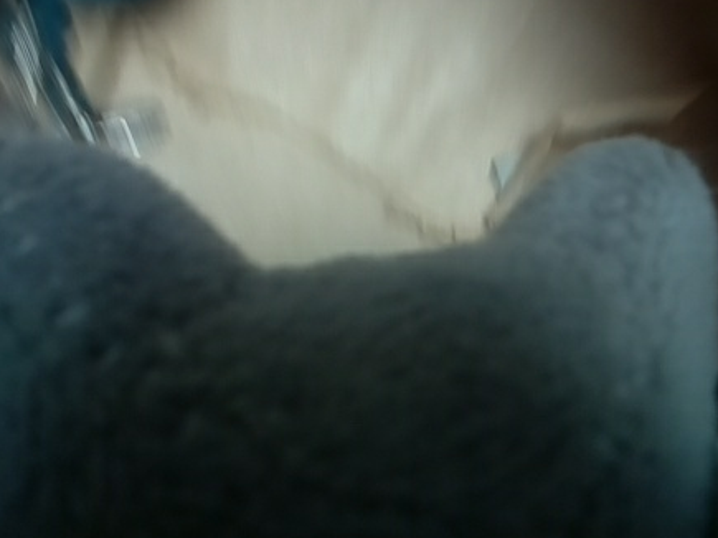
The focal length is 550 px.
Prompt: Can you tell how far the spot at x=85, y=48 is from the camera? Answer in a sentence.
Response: The camera is separated from the spot at x=85, y=48 by 12.6 centimetres.

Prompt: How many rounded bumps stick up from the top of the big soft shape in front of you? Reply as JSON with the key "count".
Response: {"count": 2}

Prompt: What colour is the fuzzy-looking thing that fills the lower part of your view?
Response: Dark gray

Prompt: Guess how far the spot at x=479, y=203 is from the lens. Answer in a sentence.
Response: The z-distance from the camera to the spot at x=479, y=203 is 13.5 centimetres.

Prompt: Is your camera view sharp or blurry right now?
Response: It is very blurry.

